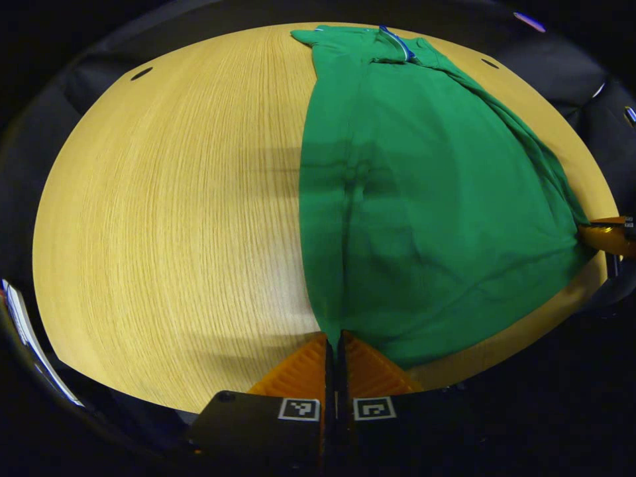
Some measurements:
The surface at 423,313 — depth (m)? 0.11
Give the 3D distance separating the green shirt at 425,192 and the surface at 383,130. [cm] 6
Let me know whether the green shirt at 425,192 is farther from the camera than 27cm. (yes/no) No.
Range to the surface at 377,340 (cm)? 11
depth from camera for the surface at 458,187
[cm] 12
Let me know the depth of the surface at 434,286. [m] 0.11
